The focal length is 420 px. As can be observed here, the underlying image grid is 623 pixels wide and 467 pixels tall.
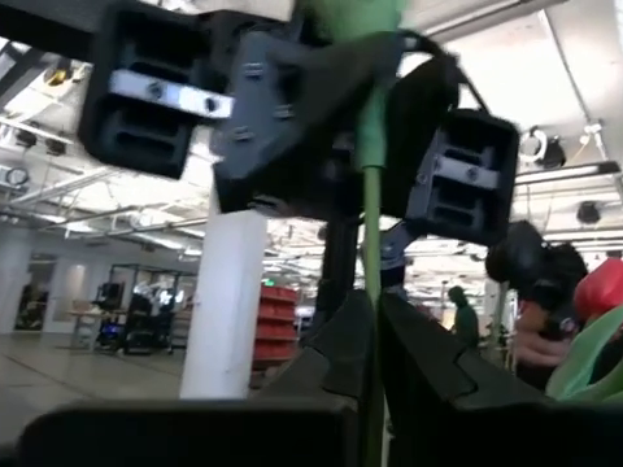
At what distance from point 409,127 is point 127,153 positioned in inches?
4.22

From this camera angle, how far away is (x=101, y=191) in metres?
5.338

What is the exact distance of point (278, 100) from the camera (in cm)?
14.8

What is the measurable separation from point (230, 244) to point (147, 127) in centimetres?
371.8

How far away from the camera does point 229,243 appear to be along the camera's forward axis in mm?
3827

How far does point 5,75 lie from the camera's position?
2.666 metres

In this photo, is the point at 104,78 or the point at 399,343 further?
the point at 104,78

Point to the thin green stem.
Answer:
(370, 280)

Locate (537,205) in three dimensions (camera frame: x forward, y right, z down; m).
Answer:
(4.466, 2.490, -0.307)

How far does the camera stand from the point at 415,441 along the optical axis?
7.1 cm

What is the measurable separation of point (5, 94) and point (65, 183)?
2614 millimetres

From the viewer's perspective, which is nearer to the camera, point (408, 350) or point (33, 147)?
point (408, 350)

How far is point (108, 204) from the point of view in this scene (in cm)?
536.1

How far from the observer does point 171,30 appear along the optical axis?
0.546 ft

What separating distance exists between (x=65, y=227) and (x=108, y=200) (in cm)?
61.9

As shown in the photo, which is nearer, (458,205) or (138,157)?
(138,157)

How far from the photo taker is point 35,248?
530.4 cm

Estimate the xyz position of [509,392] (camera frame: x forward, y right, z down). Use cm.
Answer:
(5.6, 2.7, 2.2)
